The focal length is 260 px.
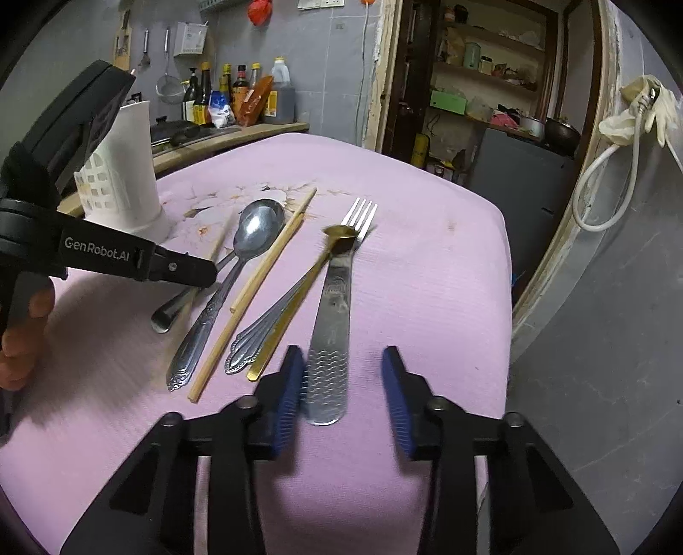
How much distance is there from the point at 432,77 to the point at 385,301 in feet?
6.969

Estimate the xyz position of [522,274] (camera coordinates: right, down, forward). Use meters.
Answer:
(0.870, -0.052, 1.026)

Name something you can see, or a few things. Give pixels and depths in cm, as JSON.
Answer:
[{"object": "pink flowered cloth", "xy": [427, 278], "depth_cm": 18.6}, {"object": "gold spoon", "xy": [295, 299], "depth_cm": 16.4}, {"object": "small silver spoon", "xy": [265, 325], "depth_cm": 14.7}, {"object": "fork", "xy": [337, 299], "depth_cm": 15.9}]

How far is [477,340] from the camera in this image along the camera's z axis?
14.4 centimetres

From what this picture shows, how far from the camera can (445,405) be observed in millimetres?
74

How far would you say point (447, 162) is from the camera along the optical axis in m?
1.603

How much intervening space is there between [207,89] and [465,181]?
123.6 centimetres

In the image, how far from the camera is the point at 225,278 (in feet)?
0.583

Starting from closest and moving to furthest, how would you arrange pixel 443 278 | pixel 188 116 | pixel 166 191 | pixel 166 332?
1. pixel 166 332
2. pixel 443 278
3. pixel 166 191
4. pixel 188 116

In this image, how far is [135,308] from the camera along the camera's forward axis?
0.472 feet

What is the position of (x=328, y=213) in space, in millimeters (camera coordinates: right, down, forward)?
(-10, -72, 255)

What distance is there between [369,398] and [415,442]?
0.174 feet

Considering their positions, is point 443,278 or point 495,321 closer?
point 495,321

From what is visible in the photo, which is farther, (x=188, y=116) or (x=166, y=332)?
(x=188, y=116)

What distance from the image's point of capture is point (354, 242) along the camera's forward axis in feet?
0.686

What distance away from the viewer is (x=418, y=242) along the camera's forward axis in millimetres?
224

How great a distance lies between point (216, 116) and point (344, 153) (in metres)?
0.632

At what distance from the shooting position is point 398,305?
0.163 metres
